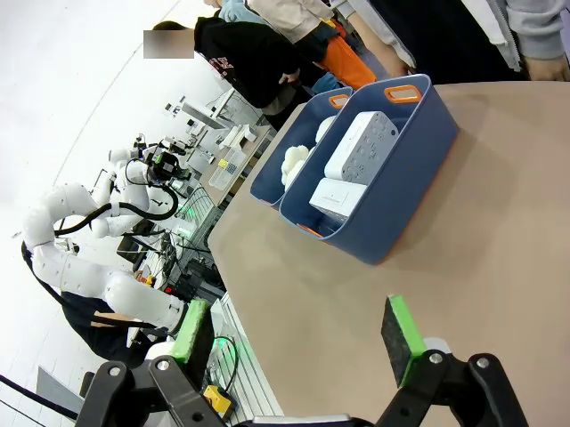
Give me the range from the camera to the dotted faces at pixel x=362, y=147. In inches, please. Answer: 17.6 in
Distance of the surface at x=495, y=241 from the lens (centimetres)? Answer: 29.6 cm
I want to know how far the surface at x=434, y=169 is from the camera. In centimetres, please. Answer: 40.8 cm
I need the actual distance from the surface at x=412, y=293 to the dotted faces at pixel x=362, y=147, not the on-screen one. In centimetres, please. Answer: 21.5 cm
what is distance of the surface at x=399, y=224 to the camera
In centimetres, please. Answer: 40.5 cm
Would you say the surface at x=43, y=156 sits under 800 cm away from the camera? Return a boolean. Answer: true
